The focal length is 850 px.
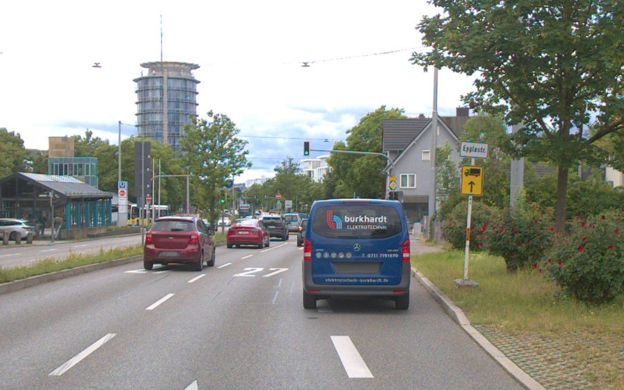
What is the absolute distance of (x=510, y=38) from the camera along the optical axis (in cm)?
1521

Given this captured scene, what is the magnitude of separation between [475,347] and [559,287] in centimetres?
723

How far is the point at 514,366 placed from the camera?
29.4 ft

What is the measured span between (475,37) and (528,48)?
4.08 ft

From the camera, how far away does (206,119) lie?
50472mm

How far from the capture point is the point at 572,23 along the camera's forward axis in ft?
56.2

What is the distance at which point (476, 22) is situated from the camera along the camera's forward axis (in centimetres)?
1783

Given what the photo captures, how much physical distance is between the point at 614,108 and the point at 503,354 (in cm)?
725

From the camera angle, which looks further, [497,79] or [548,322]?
[497,79]

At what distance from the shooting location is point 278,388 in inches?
306

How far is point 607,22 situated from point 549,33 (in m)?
3.31

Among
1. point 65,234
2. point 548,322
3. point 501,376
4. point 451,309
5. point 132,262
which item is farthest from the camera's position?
point 65,234

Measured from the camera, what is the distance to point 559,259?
46.4ft

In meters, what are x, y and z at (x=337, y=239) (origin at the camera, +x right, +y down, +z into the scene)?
(0.40, 0.68, 13.81)

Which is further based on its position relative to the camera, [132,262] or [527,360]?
[132,262]

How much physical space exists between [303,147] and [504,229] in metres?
35.9

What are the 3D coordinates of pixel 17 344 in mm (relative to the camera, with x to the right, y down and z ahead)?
(-3497, 1696, 10079)

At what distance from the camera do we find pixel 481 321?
12.6m

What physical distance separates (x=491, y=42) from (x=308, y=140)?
40.9m

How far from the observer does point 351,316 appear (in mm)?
13660

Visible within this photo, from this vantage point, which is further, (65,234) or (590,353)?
(65,234)

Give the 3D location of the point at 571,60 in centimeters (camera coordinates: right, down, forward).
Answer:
(525, -259, 1726)

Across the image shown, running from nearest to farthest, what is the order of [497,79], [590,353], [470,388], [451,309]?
1. [470,388]
2. [590,353]
3. [451,309]
4. [497,79]
